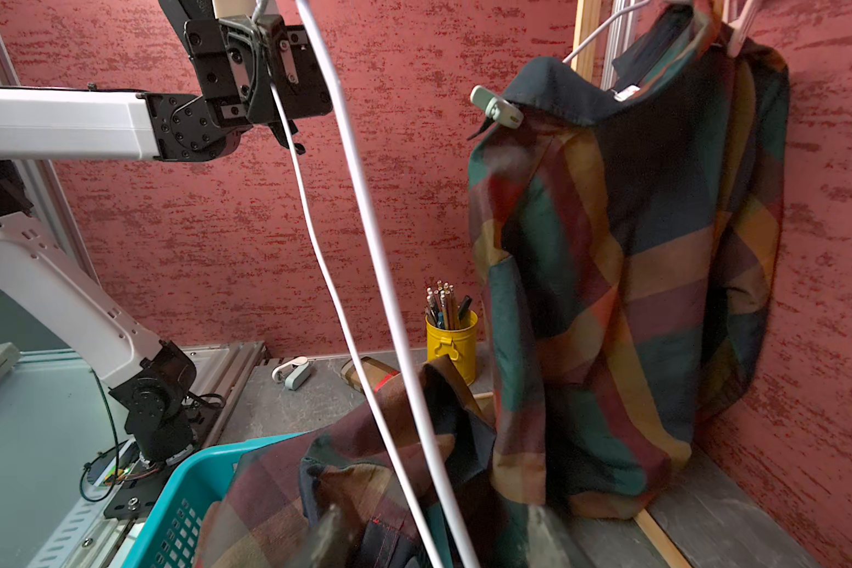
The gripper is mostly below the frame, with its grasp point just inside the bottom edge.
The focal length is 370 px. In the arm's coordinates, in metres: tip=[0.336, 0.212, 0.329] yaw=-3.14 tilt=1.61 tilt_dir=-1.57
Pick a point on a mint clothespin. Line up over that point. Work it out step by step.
Mint clothespin: at (495, 108)
Where the gripper would land: below the image
Offset right in the image ≈ 0.045 m
Offset up in the image ≈ 0.278 m
Image right, in the arm's axes = (cos(yaw), sin(yaw)) = (cos(-3.14), sin(-3.14)) = (-1.000, -0.002)
Image up, in the arm's axes = (-sin(yaw), cos(yaw)) = (0.002, -1.000)
Move = offset right · image right + offset up · image up = 0.045 · (-1.000, -0.002) + 0.278 · (0.002, -1.000) = (-0.044, -0.278) m
New position = tip + move = (0.336, 0.212) + (-0.044, -0.278) = (0.292, -0.066) m
Distance to move = √((-0.044)² + (-0.278)²) = 0.281 m
Lined up before the move (within 0.02 m)? 0.281 ≥ 0.02, so no
